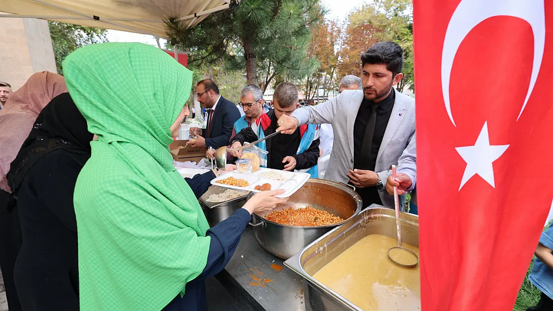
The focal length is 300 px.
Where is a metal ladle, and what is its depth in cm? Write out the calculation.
Position in the image: (398, 228)
Endpoints: (392, 165), (403, 265)
Apparent span = √((403 - 392)² + (265 - 165)²) = 101 px
Physical span ≈ 33.8 cm
Distance = focal length · physical span / apparent span = 300 · 33.8 / 101 = 100.4 cm
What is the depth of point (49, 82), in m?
1.418
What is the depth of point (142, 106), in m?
0.758
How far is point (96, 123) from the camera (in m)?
0.753
